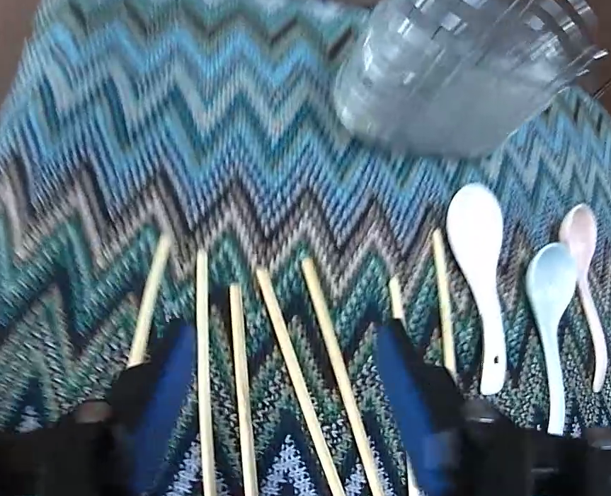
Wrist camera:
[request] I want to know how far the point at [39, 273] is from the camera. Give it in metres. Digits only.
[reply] 0.186
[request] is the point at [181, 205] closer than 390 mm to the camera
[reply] yes
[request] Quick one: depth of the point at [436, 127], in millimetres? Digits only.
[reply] 259
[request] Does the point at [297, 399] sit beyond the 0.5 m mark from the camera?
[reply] no
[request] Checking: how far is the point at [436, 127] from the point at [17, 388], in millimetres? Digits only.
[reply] 278
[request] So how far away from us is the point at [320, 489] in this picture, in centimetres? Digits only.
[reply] 19.7
